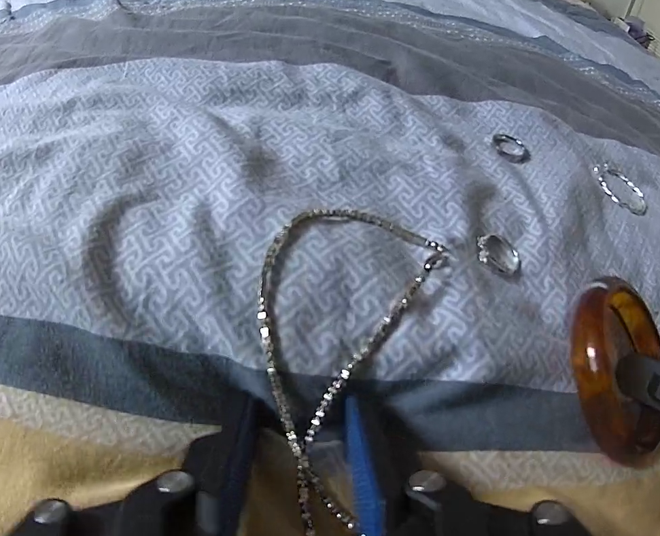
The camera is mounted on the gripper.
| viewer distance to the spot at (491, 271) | 5.7 inches. |
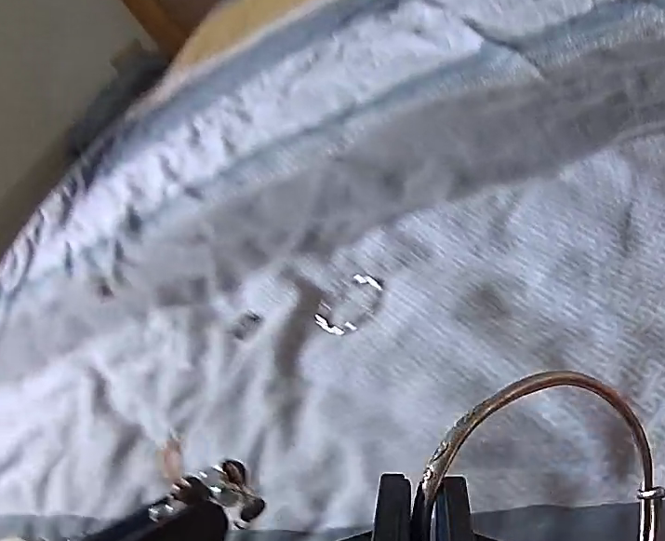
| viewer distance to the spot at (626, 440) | 6.5 inches. |
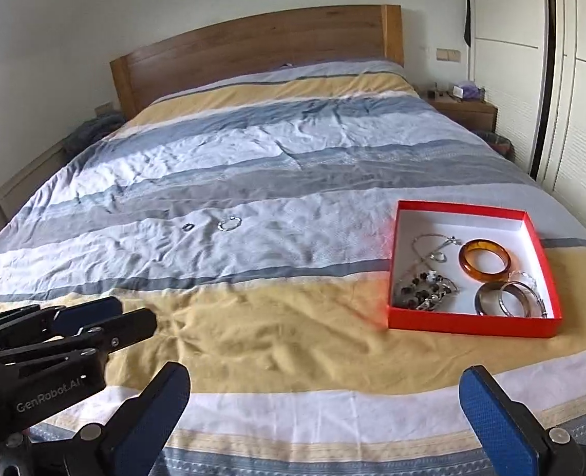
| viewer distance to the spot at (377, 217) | 18.8 inches. |
